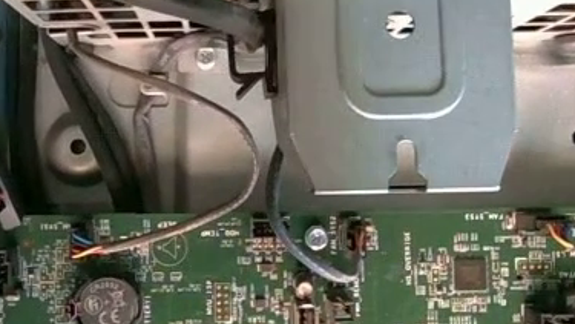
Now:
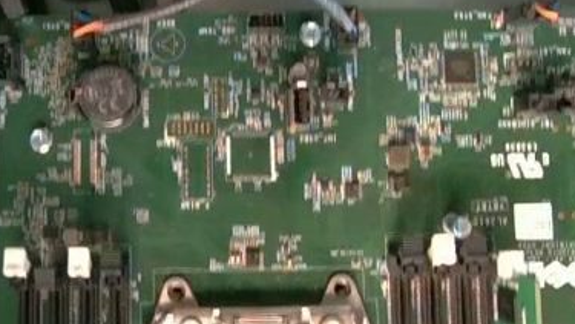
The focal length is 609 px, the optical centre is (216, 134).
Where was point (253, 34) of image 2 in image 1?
[257, 238]
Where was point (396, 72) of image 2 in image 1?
[404, 278]
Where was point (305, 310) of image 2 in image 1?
out of view
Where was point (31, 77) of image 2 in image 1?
[29, 280]
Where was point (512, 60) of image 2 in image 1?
[524, 264]
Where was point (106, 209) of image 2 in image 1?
out of view
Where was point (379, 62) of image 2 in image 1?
[387, 267]
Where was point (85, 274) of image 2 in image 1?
out of view
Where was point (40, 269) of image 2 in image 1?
out of view
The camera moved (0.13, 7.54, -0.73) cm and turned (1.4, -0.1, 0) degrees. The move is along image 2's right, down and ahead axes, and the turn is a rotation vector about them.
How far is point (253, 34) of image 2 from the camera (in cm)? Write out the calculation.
Match in image 1: (257, 238)
Lens distortion: small
With the camera's turn undone = (257, 238) rotated by (-1.4, 0.1, 0) degrees = (258, 253)
Shift in y = 253 - 34 = 219 px
Pixels from centre = 253 - 134 = 119 px
Depth = (focal length × move down - pixels from centre × move ahead) / shift = (609 × 7.54 - 119 × (-0.73)) / 219 = (4591.86 - (-86.87)) / 219 = 4678.73 / 219 = 21.4 cm
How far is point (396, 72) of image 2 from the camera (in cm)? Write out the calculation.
Match in image 1: (404, 278)
Lens distortion: small
With the camera's turn undone = (404, 278) rotated by (-1.4, 0.1, 0) degrees = (406, 294)
Shift in y = 294 - 72 = 222 px
Pixels from centre = 294 - 134 = 160 px
Depth = (focal length × move down - pixels from centre × move ahead) / shift = (609 × 7.54 - 160 × (-0.73)) / 222 = (4591.86 - (-116.8)) / 222 = 4708.66 / 222 = 21.2 cm
